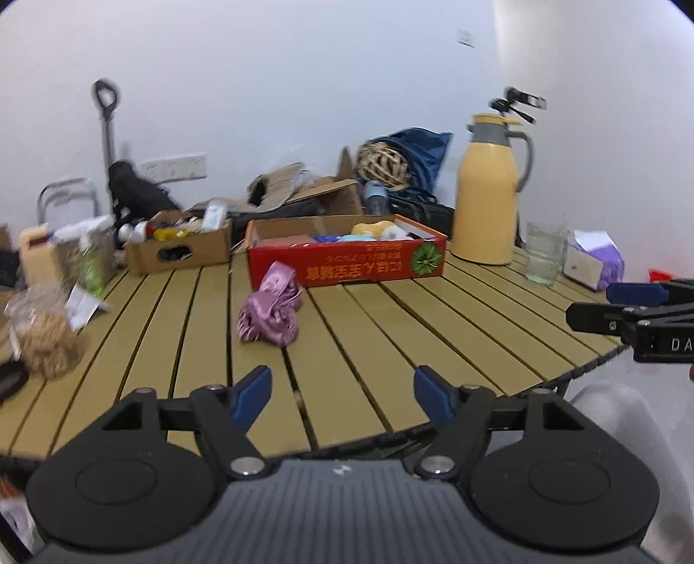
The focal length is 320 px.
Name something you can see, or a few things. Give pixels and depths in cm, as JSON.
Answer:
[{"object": "tan slatted table", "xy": [390, 330], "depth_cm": 38.4}, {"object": "crumpled pink satin cloth", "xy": [270, 309], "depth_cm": 34.5}]

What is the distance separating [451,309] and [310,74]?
108.6cm

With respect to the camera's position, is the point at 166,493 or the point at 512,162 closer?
the point at 166,493

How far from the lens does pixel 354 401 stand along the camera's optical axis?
26.8cm

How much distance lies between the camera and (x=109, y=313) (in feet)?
1.337

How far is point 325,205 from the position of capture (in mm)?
879

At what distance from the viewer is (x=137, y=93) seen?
0.853 metres

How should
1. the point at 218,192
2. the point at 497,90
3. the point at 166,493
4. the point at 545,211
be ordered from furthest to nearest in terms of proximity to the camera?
the point at 545,211 → the point at 497,90 → the point at 218,192 → the point at 166,493

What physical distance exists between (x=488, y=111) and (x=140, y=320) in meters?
1.669

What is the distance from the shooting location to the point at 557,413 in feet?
0.254

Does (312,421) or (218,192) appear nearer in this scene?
(312,421)

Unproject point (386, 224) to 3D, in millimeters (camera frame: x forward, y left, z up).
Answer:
(675, -92, 141)

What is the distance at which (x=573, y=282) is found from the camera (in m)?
0.543

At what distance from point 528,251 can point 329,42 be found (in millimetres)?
1108

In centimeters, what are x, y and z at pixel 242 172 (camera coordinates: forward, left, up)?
(111.1, 37.5, 44.0)

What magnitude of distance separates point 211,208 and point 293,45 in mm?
863

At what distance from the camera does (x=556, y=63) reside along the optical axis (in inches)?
46.42

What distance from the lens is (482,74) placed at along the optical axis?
1.245 metres
